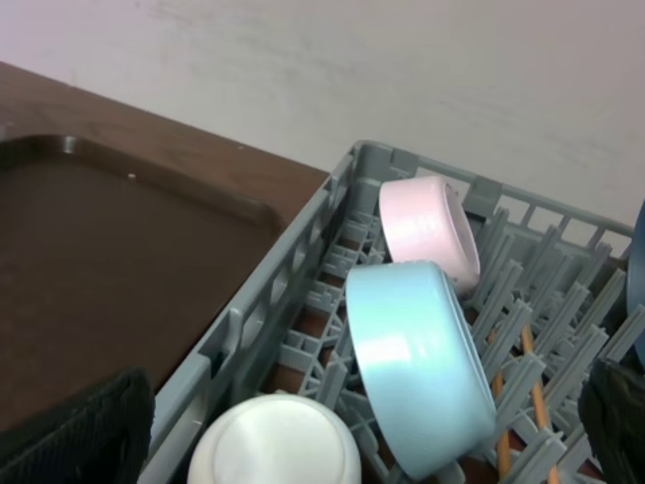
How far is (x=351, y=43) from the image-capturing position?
1.750ft

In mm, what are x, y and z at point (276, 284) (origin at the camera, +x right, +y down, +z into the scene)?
(-29, 27, 283)

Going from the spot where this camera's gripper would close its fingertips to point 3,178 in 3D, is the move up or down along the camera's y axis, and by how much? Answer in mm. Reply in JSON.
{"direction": "up", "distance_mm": 94}

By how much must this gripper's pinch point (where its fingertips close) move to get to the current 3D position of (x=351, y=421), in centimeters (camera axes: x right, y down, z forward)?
(1.0, 7.8, 17.7)

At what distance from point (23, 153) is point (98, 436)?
48.9cm

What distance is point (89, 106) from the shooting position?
62.6cm

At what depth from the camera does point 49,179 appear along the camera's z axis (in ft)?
1.47

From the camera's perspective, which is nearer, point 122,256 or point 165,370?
point 165,370

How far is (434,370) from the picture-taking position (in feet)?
0.63

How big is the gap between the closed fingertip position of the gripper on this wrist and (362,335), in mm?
106

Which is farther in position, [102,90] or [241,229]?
[102,90]

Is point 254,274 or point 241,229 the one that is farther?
point 241,229

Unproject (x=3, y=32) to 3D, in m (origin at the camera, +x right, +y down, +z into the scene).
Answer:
(-0.466, -0.307, 0.677)

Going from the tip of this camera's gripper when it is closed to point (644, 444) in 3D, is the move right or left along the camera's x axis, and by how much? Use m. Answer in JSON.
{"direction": "right", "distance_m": 0.049}

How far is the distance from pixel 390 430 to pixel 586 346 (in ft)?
0.58

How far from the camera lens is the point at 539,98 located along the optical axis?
0.50 meters

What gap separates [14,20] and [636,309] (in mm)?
854

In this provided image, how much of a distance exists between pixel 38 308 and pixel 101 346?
5.6 cm

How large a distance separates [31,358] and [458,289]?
0.29 meters

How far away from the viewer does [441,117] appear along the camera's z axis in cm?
53.9

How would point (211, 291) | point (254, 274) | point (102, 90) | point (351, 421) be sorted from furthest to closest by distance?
point (102, 90), point (211, 291), point (351, 421), point (254, 274)

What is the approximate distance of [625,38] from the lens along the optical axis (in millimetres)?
450

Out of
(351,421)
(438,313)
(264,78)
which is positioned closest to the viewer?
(438,313)

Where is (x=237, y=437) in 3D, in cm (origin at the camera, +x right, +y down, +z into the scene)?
(-2.9, 6.8, 15.5)

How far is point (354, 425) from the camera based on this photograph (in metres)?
0.27

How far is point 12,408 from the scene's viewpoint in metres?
0.25

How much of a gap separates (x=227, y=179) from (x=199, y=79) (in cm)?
17.9
